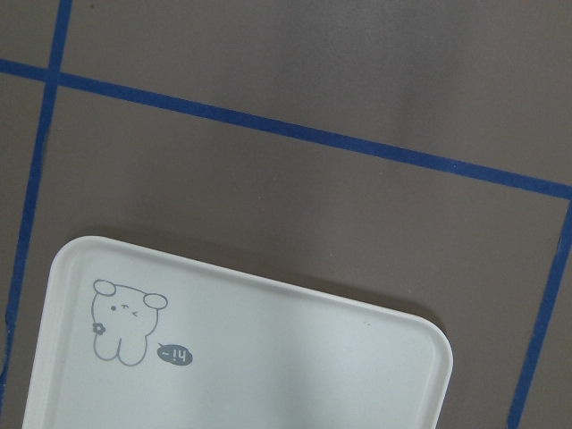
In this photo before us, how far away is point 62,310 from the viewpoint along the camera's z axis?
324mm

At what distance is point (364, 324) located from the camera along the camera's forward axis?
0.316 m

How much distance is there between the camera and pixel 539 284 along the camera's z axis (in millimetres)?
311

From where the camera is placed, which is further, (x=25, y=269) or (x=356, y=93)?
(x=25, y=269)

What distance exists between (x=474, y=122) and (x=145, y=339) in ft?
0.987

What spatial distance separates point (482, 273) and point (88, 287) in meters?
0.304

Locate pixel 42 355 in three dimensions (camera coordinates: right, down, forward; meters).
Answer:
(-0.194, 0.113, 0.326)

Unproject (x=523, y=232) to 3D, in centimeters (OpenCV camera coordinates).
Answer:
(17.7, 1.5, 30.8)

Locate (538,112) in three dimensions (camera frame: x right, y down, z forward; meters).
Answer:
(0.184, -0.074, 0.300)

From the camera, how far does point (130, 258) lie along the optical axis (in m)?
0.320

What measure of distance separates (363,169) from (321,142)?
0.123 feet

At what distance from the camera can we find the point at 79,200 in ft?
1.059

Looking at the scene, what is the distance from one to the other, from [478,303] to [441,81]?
0.169 m

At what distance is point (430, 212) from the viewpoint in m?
0.310

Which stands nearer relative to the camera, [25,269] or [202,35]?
[202,35]

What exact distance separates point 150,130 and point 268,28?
0.385 feet

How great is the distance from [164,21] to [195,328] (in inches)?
9.24

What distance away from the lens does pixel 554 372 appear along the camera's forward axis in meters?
0.316

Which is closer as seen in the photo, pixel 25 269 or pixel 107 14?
pixel 107 14

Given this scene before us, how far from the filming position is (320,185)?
1.025 ft

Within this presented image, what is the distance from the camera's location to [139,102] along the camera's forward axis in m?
0.314
